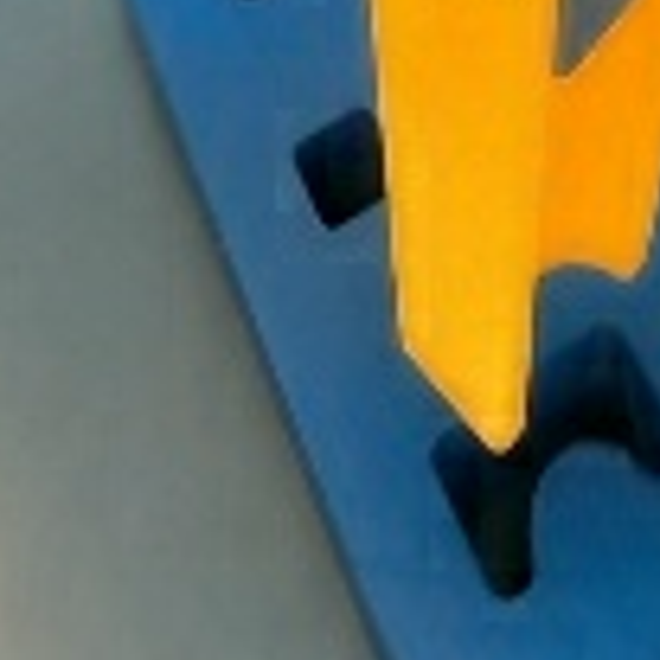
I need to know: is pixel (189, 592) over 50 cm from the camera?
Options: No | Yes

No

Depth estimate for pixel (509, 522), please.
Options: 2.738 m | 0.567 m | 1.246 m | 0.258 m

0.258 m

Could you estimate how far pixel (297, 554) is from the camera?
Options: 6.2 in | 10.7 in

10.7 in

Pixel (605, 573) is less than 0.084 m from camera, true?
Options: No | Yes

No

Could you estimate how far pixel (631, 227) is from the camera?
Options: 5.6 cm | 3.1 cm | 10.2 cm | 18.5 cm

18.5 cm

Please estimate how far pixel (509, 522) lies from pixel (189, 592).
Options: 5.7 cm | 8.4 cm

8.4 cm

